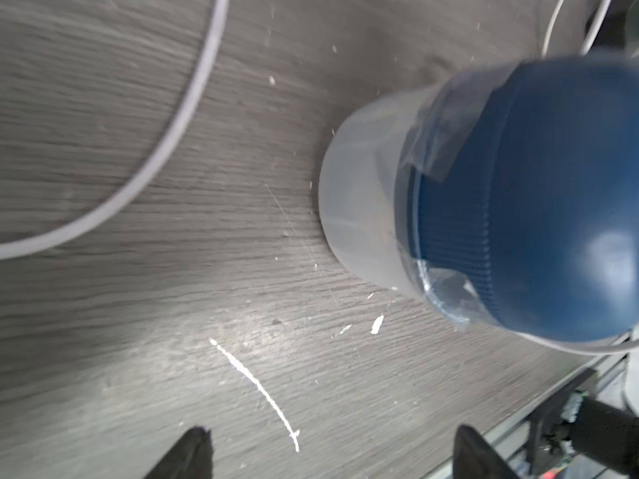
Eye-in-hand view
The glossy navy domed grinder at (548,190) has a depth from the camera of 8.9 cm.
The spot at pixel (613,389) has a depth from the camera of 57.1 cm.
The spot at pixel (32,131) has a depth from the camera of 9.9 cm.
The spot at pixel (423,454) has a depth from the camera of 24.4 cm.
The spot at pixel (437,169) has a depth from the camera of 11.0 cm.
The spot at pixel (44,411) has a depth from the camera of 10.7 cm.
